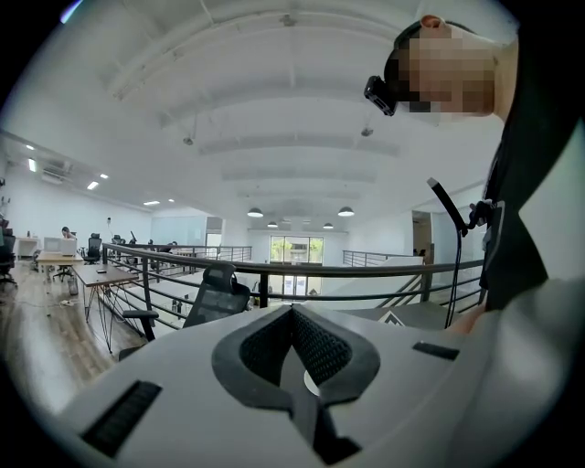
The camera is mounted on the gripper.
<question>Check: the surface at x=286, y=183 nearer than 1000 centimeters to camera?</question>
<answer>yes</answer>
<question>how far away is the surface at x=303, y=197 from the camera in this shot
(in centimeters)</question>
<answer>607</answer>
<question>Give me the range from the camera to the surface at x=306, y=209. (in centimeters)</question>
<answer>720</answer>
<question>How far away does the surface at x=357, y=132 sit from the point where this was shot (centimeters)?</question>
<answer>264</answer>
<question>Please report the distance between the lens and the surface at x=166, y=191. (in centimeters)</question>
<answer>262</answer>
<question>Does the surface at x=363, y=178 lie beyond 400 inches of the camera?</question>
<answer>no</answer>
